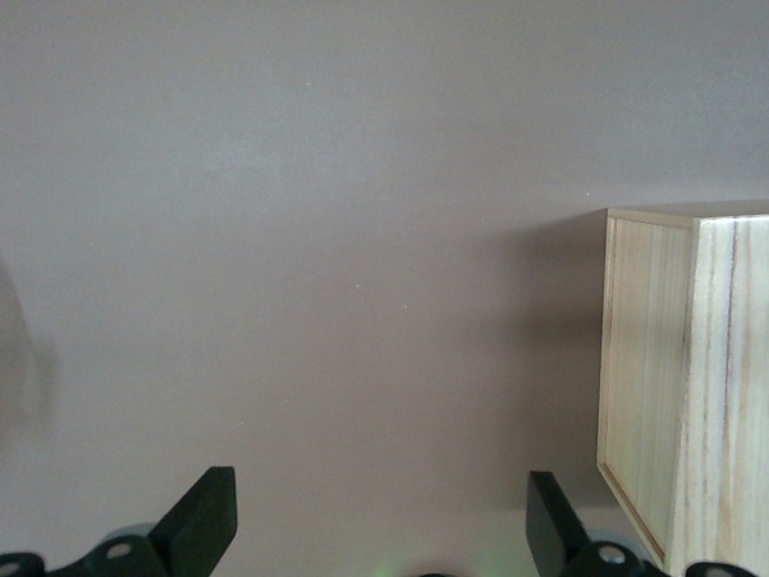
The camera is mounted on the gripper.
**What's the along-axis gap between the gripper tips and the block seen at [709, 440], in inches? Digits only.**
10.4

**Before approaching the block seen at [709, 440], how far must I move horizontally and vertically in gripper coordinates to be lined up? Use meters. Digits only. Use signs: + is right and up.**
[0.271, -0.074]

